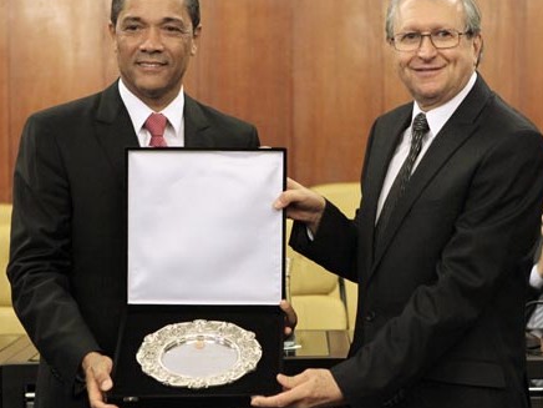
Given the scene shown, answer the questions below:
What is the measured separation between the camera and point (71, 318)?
2.11 meters

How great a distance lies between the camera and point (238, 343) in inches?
84.9

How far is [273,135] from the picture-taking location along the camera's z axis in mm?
6191

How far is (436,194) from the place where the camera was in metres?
2.12

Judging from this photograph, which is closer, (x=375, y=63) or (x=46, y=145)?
(x=46, y=145)

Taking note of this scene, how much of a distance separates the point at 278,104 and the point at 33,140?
13.2 feet

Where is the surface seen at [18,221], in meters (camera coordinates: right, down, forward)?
(-0.51, 0.04, 2.20)

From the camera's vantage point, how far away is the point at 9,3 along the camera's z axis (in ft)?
20.3

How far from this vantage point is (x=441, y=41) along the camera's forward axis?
7.12 ft

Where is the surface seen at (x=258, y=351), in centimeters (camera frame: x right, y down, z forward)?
(-3, 29, 214)

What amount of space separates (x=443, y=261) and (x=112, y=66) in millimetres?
4352

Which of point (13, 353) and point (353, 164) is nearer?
point (13, 353)

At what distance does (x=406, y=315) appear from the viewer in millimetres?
2099

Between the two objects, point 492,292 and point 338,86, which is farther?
point 338,86

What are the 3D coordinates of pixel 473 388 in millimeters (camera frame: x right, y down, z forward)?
(392, 357, 2090)

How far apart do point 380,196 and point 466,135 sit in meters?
0.23

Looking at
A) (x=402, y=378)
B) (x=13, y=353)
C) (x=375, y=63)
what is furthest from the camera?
(x=375, y=63)

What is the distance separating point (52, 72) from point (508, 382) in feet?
15.0

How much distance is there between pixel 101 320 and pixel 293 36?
4.15m

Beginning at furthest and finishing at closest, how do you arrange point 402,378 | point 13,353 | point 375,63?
1. point 375,63
2. point 13,353
3. point 402,378

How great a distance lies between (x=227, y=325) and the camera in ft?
7.21

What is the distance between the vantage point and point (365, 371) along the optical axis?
82.8 inches

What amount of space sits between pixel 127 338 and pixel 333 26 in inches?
166
